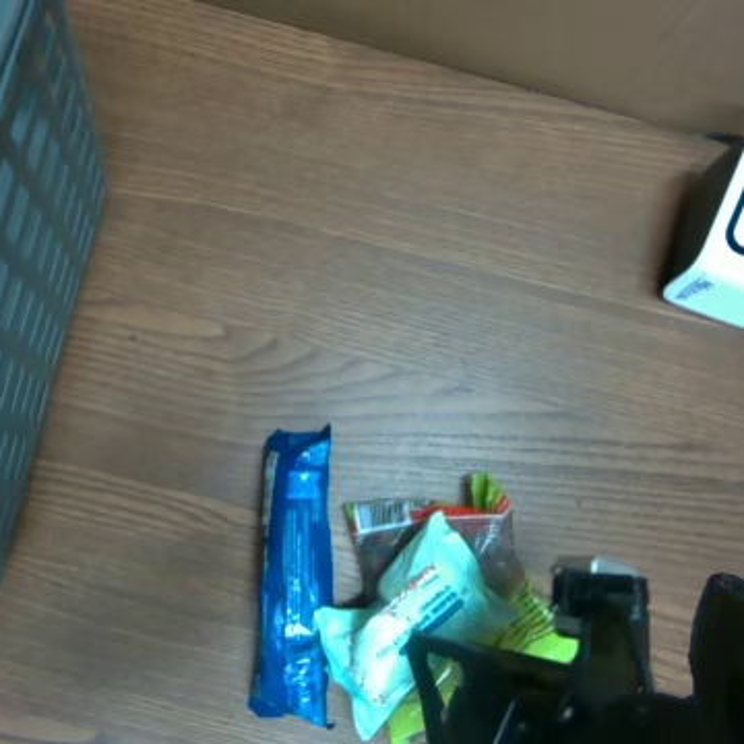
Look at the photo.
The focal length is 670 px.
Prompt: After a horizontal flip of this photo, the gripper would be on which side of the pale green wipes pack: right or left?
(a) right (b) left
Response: a

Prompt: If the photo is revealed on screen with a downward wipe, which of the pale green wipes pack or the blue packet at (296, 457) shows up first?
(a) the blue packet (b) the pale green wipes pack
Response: a

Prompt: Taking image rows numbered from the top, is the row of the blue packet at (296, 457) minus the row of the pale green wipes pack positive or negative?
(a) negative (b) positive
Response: a

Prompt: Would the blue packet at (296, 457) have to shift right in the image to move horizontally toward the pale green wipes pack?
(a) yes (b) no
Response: a

